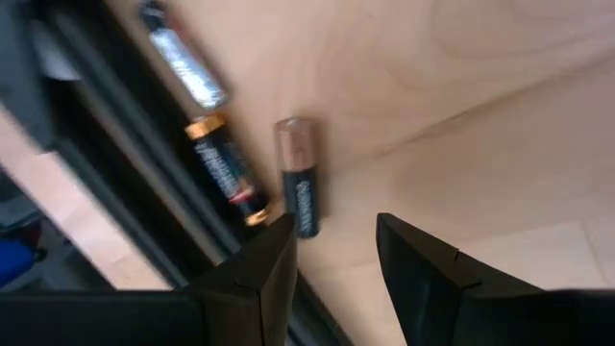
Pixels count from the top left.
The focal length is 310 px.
Query: I want to know the distance between the gripper fingertips and the black frame rail at pixel x=114, y=183.
Result: Distance is 12 centimetres.
